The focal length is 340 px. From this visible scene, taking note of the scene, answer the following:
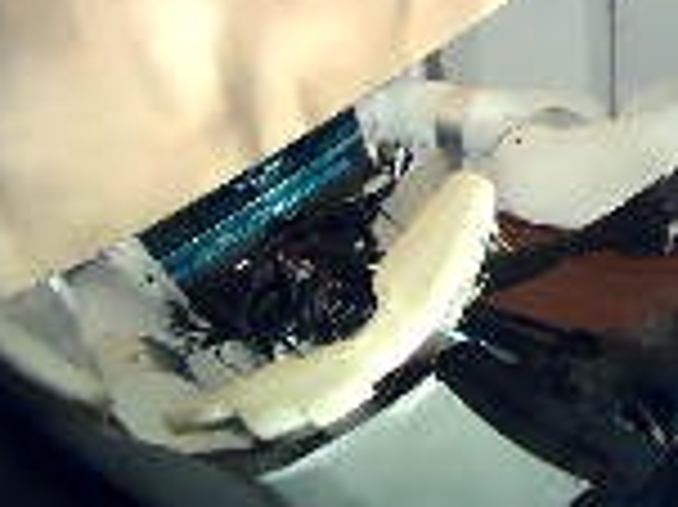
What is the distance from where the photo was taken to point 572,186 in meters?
0.250

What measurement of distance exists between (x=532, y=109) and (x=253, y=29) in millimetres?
308

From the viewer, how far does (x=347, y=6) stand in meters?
0.337

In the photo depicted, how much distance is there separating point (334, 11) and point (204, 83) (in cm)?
16.8

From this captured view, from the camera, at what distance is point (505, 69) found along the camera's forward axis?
1.143 metres

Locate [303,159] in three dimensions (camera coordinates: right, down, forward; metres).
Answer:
(-0.049, -0.122, 0.491)

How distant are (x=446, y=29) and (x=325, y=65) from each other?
249 millimetres

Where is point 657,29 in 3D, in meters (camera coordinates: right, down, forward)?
(0.974, -0.513, 0.616)

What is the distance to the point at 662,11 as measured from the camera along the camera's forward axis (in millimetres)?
559

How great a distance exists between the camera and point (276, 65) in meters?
0.335

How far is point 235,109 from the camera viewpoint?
1.117 feet

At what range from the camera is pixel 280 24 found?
1.018 feet

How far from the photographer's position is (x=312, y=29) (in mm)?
331

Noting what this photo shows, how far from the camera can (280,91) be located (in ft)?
1.167

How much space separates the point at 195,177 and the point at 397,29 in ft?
1.025

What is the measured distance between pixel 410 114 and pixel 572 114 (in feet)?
0.699

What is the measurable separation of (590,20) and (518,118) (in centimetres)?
91.0

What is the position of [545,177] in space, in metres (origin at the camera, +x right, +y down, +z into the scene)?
(0.168, -0.047, 0.269)
